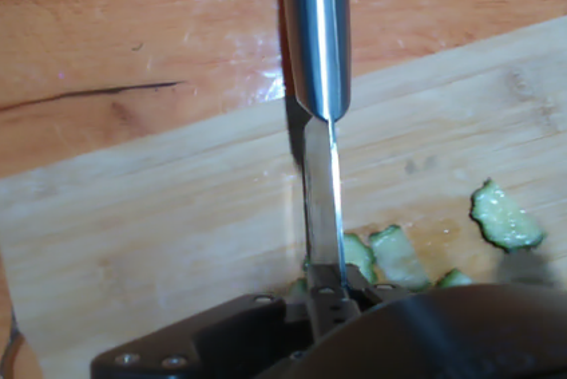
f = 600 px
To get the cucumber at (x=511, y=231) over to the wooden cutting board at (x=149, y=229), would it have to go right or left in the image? Left.
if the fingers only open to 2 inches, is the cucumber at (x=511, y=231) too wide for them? No.
